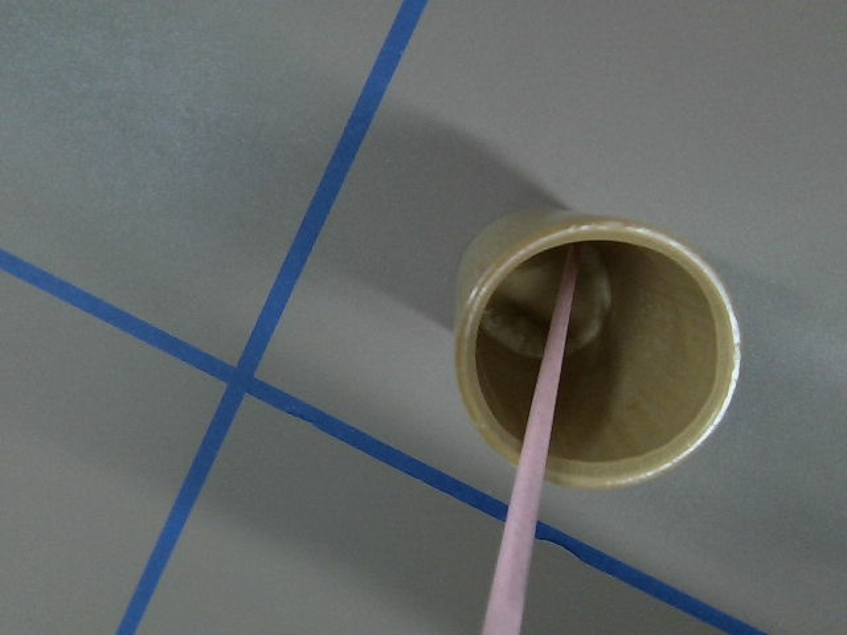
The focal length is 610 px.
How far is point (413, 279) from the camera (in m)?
0.302
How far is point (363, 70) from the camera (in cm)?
28.3
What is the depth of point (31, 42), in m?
0.290
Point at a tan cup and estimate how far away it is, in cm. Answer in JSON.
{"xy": [654, 353], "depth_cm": 22.6}
